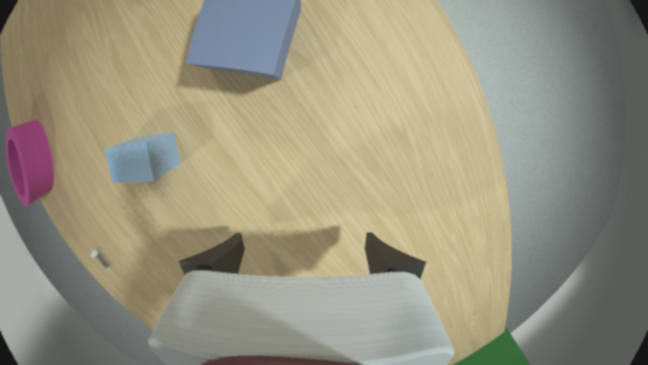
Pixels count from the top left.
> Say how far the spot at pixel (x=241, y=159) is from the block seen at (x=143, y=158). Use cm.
6.8
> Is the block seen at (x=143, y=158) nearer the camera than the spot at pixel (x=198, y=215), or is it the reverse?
block seen at (x=143, y=158)
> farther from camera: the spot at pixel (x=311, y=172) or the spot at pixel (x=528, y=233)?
spot at pixel (x=528, y=233)
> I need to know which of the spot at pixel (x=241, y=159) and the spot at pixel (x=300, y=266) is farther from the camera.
spot at pixel (x=300, y=266)
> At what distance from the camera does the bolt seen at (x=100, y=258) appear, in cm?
16.6
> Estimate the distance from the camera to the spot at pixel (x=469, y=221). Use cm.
18.2
